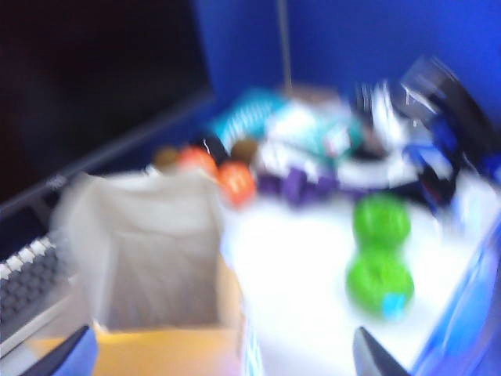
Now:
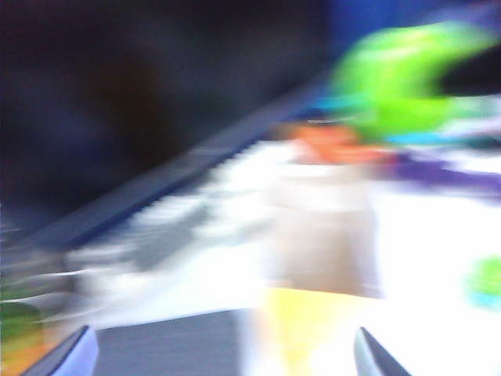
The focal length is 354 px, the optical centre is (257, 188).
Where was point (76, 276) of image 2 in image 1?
out of view
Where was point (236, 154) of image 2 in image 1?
hidden
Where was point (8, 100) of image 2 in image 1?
out of view
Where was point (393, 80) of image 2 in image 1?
moved
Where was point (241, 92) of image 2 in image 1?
[97, 109]
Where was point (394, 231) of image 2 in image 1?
[283, 253]
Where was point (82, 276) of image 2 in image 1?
out of view
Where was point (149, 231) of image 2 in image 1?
out of view
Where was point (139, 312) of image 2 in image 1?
out of view
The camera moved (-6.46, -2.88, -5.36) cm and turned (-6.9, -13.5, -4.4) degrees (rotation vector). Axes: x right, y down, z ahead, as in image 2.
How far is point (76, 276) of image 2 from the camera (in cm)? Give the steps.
Match in image 1: out of view, so can't triangulate
Estimated depth: about 61.0 cm
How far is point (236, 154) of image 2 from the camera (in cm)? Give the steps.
Match in image 1: hidden, so can't triangulate
Estimated depth: about 78.1 cm
